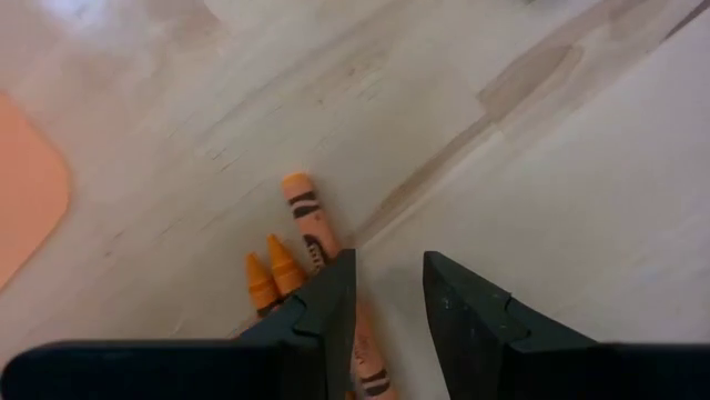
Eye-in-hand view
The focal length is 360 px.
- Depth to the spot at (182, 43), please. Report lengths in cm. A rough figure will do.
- 12 centimetres.
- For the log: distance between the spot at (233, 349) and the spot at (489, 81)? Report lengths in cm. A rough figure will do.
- 10 centimetres.
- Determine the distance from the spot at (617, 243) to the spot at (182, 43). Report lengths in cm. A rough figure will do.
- 15 centimetres.
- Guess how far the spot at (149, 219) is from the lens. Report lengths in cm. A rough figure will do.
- 13 centimetres.
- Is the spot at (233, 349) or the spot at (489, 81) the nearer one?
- The spot at (233, 349).
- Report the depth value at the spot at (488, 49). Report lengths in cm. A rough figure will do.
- 11 centimetres.
